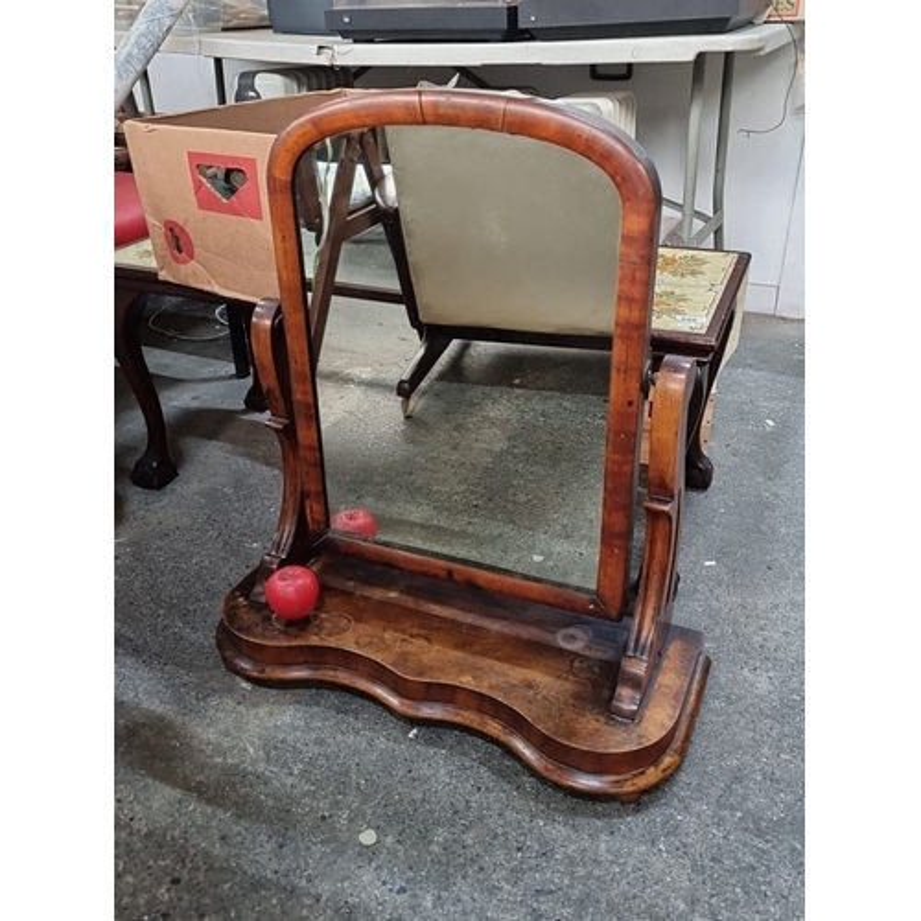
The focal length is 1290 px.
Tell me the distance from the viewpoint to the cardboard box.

1.85m

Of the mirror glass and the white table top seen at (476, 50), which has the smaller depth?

The mirror glass

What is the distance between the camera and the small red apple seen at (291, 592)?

1.72m

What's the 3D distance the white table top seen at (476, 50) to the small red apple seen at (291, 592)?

1.20m

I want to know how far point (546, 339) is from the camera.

1.70m

